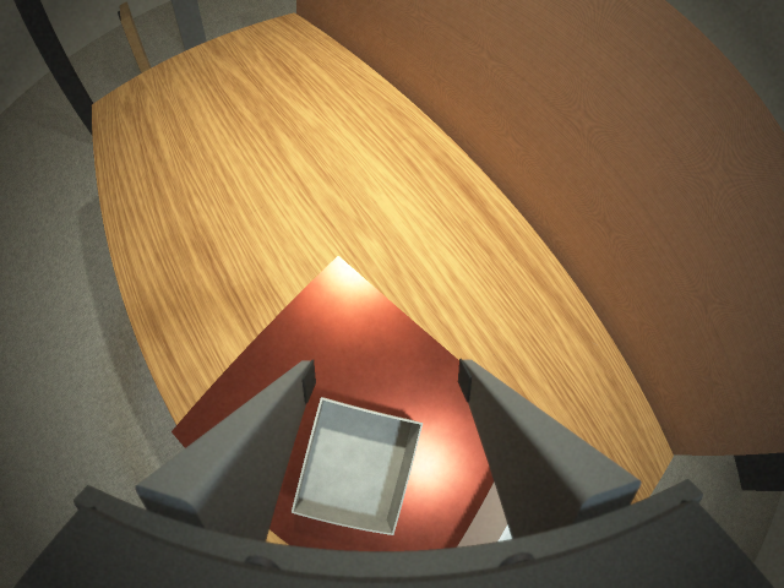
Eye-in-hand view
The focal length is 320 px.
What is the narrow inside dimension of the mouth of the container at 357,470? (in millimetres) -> about 127 mm
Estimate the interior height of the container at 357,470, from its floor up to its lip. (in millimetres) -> about 52 mm
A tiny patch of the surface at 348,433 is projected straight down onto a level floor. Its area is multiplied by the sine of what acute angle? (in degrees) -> about 90°
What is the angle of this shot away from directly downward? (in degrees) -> about 20°
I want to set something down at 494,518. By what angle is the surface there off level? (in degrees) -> about 90°
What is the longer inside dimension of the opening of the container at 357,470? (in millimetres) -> about 152 mm
